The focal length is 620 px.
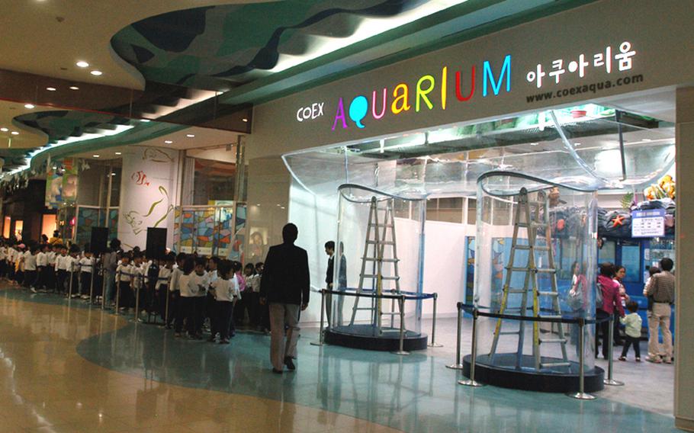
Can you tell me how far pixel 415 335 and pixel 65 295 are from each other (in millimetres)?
9993

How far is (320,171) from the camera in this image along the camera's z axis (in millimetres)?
10859

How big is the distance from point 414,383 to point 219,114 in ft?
20.7

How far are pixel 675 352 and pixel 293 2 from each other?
5.21m

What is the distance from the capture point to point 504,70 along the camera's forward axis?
22.3 feet

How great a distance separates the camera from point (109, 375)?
21.2 ft

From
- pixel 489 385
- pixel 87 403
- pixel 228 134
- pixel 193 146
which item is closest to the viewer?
pixel 87 403

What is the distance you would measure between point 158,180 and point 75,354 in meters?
10.2

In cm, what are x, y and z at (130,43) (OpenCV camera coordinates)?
(-298, -237, 851)

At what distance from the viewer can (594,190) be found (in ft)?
24.3

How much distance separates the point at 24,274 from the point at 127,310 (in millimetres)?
6977

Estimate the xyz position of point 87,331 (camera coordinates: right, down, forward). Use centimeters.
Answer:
(-400, 177, 955)

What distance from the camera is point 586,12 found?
19.9 ft

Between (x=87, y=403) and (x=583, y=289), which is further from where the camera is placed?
(x=583, y=289)

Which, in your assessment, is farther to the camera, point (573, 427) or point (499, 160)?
point (499, 160)

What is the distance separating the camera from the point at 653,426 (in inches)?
218

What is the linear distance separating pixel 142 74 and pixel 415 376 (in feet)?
21.1

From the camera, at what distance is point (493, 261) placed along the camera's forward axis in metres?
7.60

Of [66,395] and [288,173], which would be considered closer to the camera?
[66,395]

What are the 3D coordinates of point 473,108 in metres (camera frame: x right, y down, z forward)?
(1.46, -1.24, 7.15)

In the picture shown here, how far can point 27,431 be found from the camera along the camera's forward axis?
4.39 metres

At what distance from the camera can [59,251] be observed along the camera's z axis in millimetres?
16312

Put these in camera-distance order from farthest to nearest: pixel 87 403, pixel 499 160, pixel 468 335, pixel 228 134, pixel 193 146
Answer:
pixel 193 146 > pixel 228 134 > pixel 468 335 > pixel 499 160 > pixel 87 403
